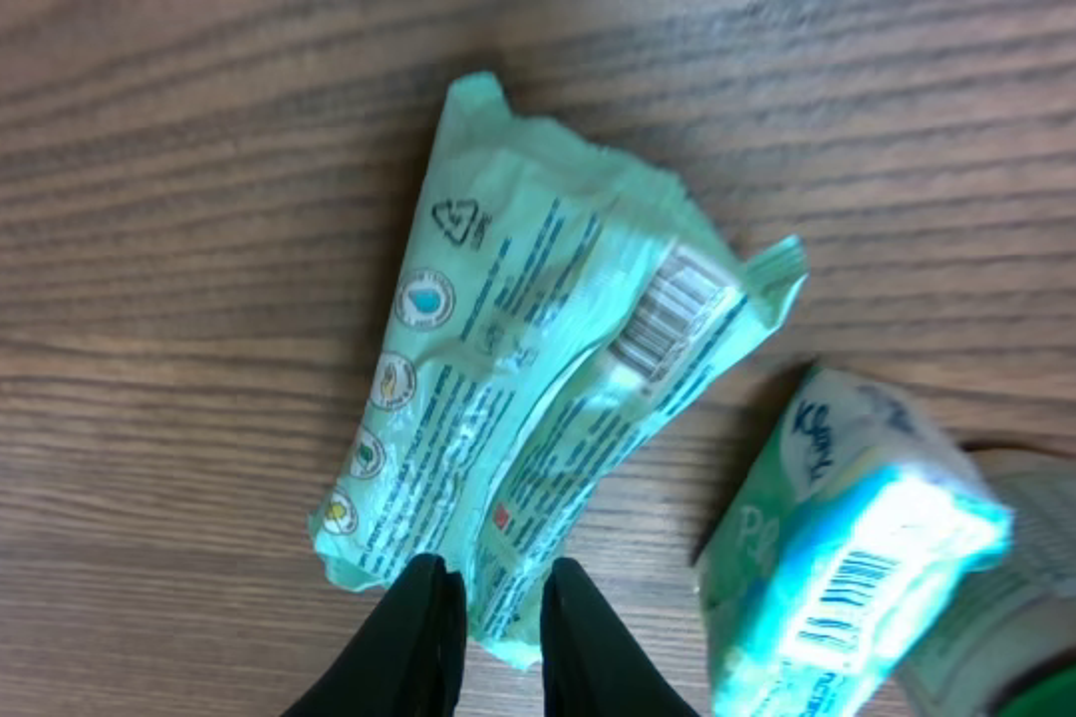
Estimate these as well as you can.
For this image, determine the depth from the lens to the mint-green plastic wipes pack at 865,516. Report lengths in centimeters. 12 centimeters
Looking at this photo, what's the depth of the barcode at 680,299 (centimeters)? 12 centimeters
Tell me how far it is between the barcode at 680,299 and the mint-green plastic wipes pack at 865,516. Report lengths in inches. 2 inches
